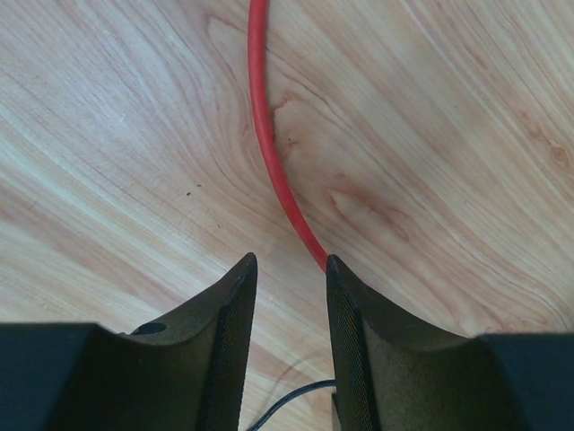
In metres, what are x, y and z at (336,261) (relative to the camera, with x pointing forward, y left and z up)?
(0.136, -0.017, -0.017)

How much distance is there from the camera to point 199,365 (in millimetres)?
62

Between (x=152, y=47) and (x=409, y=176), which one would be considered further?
(x=409, y=176)

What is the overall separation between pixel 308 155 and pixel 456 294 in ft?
0.364

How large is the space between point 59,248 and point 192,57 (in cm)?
10.0

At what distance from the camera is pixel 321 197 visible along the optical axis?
158 mm

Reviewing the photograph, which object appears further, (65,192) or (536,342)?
(65,192)

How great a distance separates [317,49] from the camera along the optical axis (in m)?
0.137

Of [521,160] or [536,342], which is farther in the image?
[521,160]

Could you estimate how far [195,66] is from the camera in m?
0.134

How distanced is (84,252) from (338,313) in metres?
0.116

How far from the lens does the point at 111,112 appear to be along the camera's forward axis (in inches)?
5.36

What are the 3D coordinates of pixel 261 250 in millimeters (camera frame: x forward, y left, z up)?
(163, 15, -15)

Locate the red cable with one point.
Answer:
[261, 135]

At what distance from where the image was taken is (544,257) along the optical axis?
0.184 m

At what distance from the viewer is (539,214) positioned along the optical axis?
17.4cm

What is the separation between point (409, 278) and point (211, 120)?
0.122 m

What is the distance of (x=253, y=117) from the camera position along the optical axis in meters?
0.141
